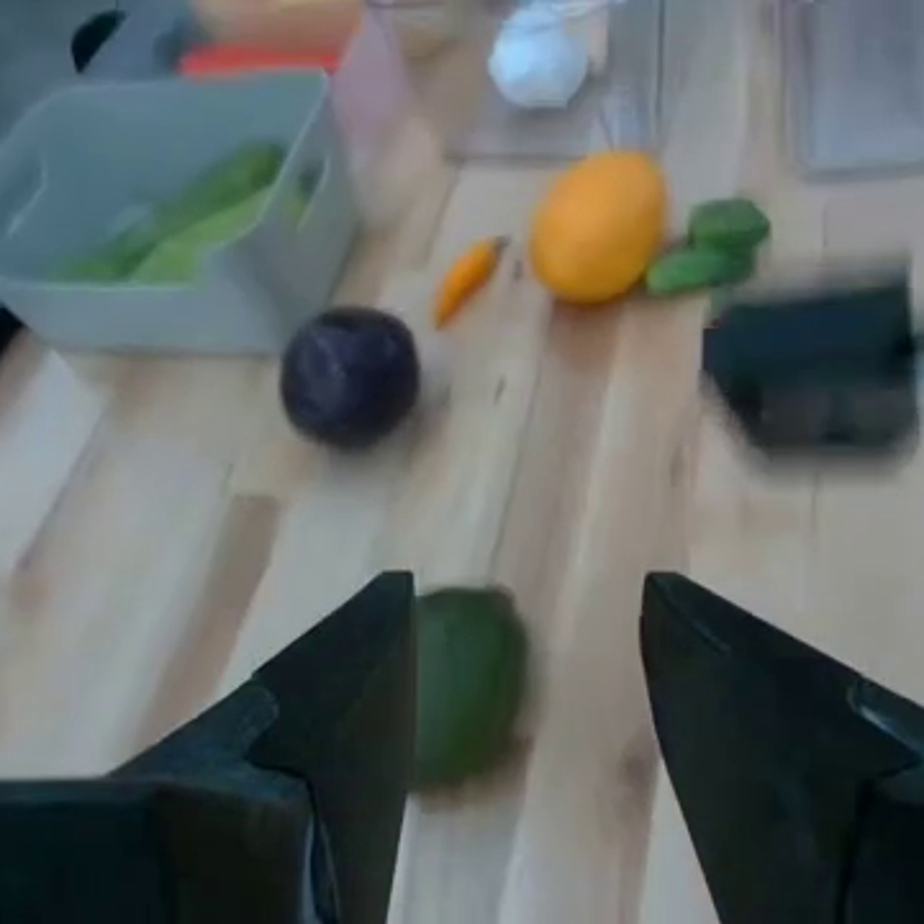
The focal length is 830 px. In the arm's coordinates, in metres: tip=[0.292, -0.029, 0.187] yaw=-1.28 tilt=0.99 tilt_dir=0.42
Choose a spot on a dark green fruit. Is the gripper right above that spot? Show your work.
Dark green fruit: pixel (470, 630)
Going straight down, the gripper lands at: (605, 886)
Gap right in the picture ≈ -0.035 m
Gap up in the picture ≈ 0.075 m
Picture right, in the arm's axes = (cos(yaw), sin(yaw)) = (cos(-1.28), sin(-1.28)) = (0.287, -0.958)
Picture up, in the arm's axes = (-sin(yaw), cos(yaw)) = (0.958, 0.287)
Move = gap right × picture right + gap up × picture up = -0.035 × (0.287, -0.958) + 0.075 × (0.958, 0.287) = (0.062, 0.055) m
Target = tip + move = (0.292, -0.029) + (0.062, 0.055) = (0.354, 0.026) m
Distance to move = √(0.062² + 0.055²) = 0.083 m
Lined up (within 0.02 m)? 0.083 ≥ 0.02, so no
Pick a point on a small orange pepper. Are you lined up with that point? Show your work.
Small orange pepper: pixel (470, 273)
Going straight down, the gripper lands at: (605, 886)
Gap right in the picture ≈ -0.036 m
Gap up in the picture ≈ 0.283 m
Picture right, in the arm's axes = (cos(yaw), sin(yaw)) = (cos(-1.28), sin(-1.28)) = (0.287, -0.958)
Picture up, in the arm's axes = (-sin(yaw), cos(yaw)) = (0.958, 0.287)
Move = gap right × picture right + gap up × picture up = -0.036 × (0.287, -0.958) + 0.283 × (0.958, 0.287) = (0.261, 0.116) m
Target = tip + move = (0.292, -0.029) + (0.261, 0.116) = (0.553, 0.087) m
Distance to move = √(0.261² + 0.116²) = 0.286 m
Lined up (within 0.02 m)? 0.286 ≥ 0.02, so no
